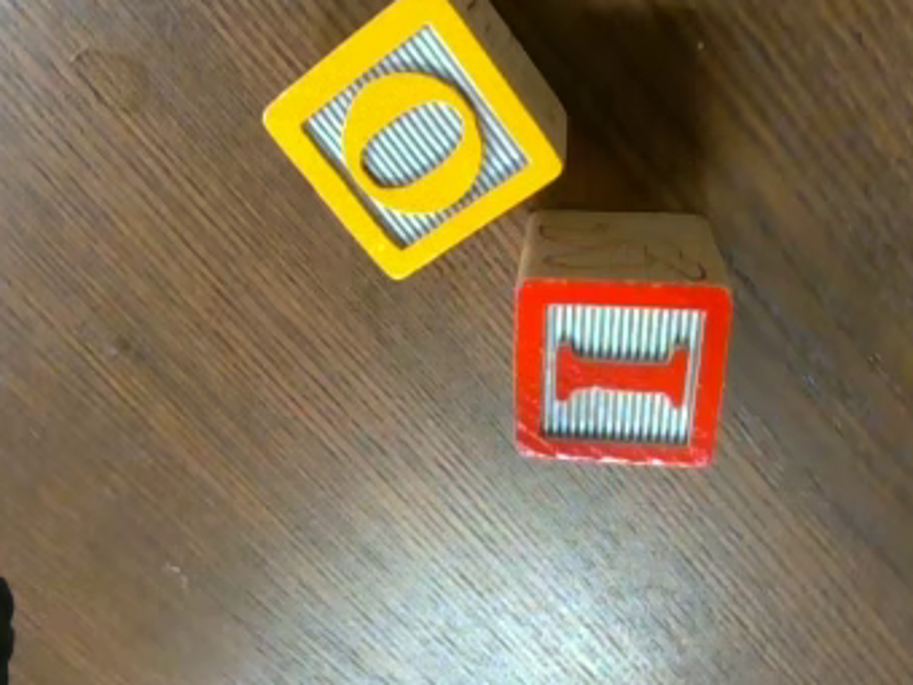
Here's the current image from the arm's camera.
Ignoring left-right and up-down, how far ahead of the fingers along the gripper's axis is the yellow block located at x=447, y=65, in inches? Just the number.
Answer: 1.7
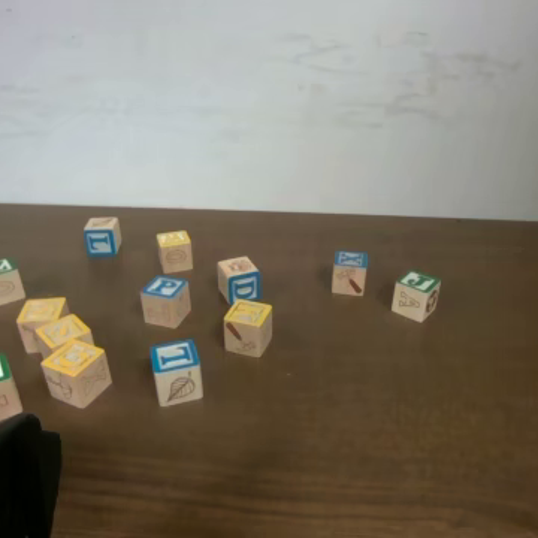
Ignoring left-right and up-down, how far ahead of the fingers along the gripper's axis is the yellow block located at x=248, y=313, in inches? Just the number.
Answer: 10.0
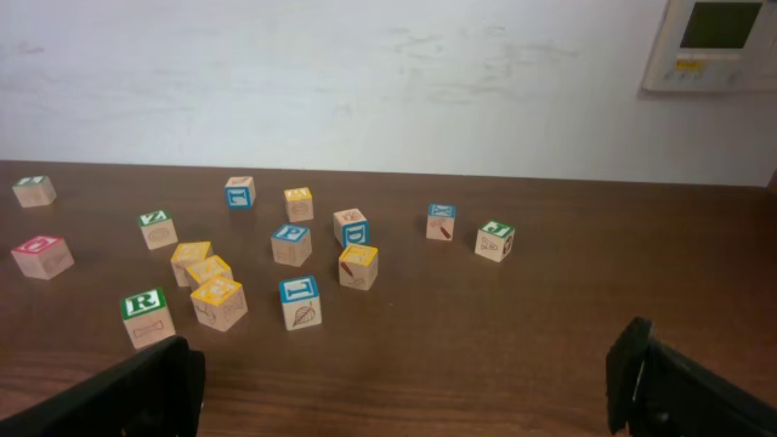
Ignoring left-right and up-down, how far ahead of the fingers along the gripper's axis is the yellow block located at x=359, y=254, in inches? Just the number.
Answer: 10.0
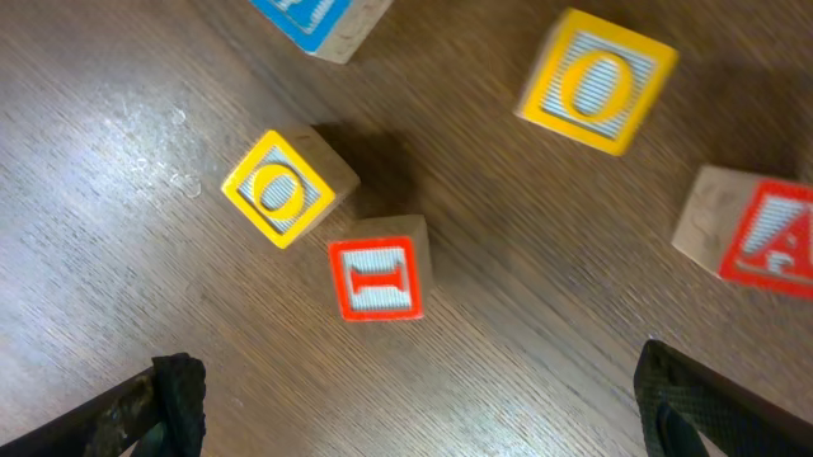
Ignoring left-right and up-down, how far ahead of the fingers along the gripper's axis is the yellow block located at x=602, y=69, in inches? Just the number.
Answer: 1.9
